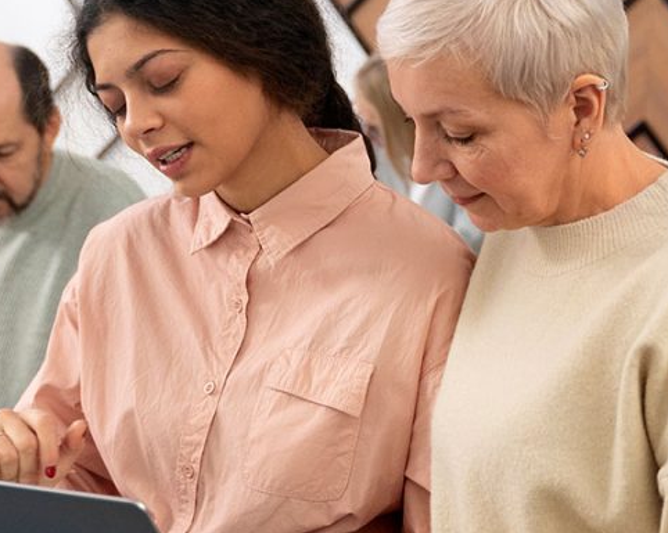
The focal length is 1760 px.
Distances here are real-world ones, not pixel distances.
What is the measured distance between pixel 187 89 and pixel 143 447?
13.6 inches

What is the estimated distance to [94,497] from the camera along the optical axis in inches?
52.7

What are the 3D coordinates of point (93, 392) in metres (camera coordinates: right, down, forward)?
(-0.23, 0.12, 1.71)

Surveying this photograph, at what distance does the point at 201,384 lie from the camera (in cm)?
164

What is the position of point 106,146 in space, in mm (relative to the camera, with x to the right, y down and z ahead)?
(-852, -450, 6615)

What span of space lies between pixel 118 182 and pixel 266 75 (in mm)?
1399

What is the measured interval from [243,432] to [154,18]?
38 centimetres

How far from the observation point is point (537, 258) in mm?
1438

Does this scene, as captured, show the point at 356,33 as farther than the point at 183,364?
Yes

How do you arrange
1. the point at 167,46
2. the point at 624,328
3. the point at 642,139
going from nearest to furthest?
the point at 624,328
the point at 167,46
the point at 642,139

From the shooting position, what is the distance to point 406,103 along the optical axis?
138 centimetres

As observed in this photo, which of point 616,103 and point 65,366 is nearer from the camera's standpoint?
point 616,103

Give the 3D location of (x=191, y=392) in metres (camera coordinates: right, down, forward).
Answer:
(-0.13, 0.12, 1.64)

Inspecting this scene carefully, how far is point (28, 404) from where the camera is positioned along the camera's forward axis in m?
1.77

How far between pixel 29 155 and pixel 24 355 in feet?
1.07

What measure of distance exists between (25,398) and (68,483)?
10cm

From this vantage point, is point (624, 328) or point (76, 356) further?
point (76, 356)

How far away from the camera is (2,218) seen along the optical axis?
2865 mm

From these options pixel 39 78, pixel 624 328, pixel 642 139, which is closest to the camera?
pixel 624 328

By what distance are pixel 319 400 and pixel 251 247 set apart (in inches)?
7.1

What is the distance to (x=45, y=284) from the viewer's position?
288 cm

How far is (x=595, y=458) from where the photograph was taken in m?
1.32

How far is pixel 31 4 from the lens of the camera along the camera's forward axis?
6971 millimetres
